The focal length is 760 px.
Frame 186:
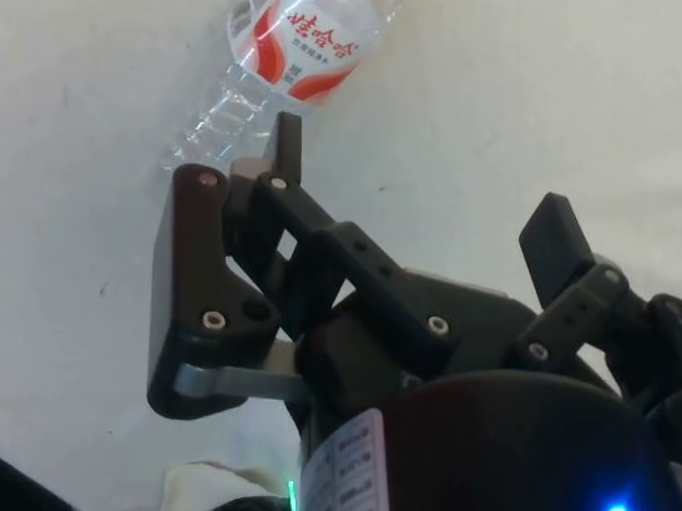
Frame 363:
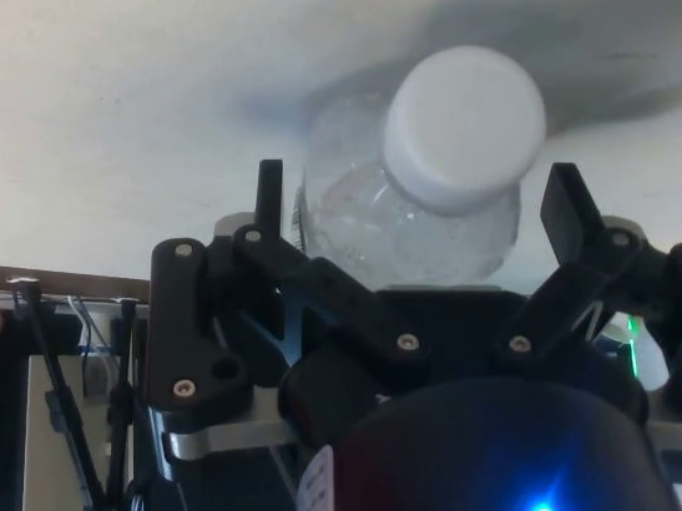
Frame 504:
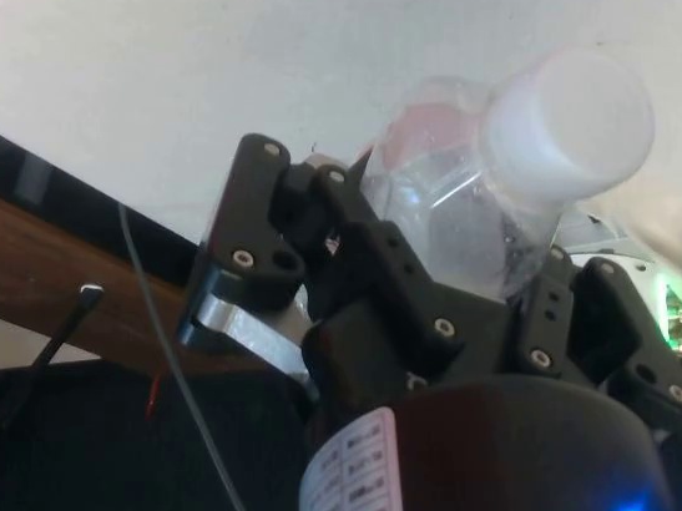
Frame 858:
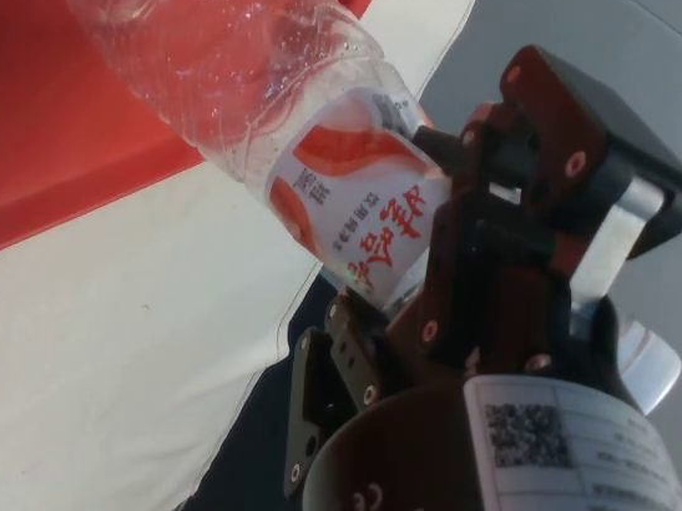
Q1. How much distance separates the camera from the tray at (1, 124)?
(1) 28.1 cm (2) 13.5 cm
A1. (1)

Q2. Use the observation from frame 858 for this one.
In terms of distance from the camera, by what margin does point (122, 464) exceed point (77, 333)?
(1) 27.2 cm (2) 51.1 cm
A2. (1)

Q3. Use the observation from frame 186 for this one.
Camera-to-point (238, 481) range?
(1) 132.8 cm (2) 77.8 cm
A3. (2)

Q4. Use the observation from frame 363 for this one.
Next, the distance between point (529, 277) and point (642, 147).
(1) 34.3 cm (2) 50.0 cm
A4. (1)

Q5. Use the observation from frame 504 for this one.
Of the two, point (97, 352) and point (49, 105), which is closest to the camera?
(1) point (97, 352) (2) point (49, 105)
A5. (2)

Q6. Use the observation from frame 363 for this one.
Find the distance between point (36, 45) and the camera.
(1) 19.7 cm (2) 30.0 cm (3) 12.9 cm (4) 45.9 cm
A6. (1)

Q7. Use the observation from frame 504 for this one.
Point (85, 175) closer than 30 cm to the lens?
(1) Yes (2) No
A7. (2)

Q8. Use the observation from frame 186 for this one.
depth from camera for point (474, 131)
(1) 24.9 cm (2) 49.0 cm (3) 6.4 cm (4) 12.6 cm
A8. (2)

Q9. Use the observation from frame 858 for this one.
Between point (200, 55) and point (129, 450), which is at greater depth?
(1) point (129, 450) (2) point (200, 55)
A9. (1)

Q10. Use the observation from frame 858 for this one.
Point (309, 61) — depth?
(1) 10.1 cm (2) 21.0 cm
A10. (2)

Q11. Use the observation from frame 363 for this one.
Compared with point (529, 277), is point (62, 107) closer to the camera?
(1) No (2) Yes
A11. (2)

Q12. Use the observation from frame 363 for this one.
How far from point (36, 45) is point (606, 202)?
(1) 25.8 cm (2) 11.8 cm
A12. (1)

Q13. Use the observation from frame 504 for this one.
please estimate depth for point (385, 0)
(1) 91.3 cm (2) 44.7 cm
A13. (2)

